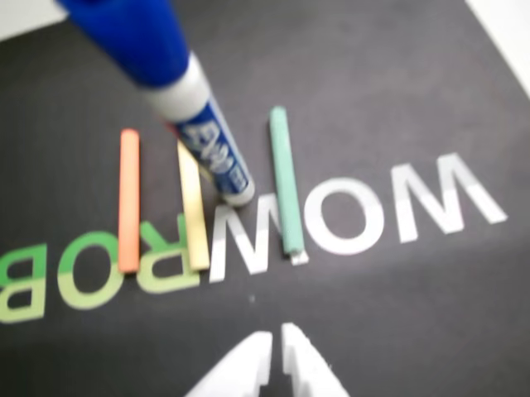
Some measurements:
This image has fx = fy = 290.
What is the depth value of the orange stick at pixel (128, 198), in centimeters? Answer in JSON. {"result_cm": 15.2}
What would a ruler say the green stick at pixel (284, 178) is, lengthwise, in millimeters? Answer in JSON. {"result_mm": 85}
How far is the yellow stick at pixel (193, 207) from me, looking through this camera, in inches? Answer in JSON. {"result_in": 5.8}
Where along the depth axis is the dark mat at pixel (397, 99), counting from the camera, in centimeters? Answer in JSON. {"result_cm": 16.1}
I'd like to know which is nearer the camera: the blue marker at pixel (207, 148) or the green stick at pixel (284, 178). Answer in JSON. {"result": "blue marker"}
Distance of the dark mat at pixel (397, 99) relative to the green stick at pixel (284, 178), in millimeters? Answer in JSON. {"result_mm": 81}
